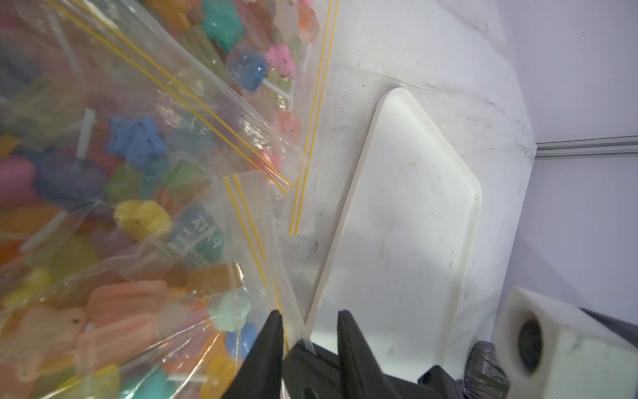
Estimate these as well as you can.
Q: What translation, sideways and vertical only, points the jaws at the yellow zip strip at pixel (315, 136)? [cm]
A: Right 0.1 centimetres, then up 4.8 centimetres
